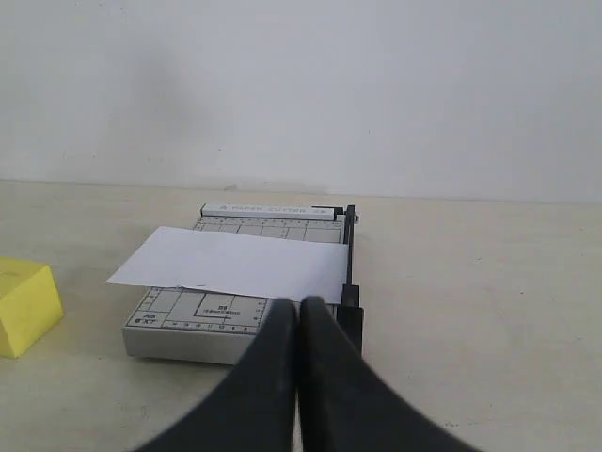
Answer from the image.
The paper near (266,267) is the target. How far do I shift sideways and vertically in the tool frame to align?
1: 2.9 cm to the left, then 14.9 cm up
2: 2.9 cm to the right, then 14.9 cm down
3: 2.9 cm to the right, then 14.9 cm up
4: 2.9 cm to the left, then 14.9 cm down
4
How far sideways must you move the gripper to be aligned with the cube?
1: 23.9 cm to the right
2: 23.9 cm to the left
2
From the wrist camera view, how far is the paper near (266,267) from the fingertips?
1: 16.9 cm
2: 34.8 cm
2
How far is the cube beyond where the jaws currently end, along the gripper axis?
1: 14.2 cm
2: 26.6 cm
2
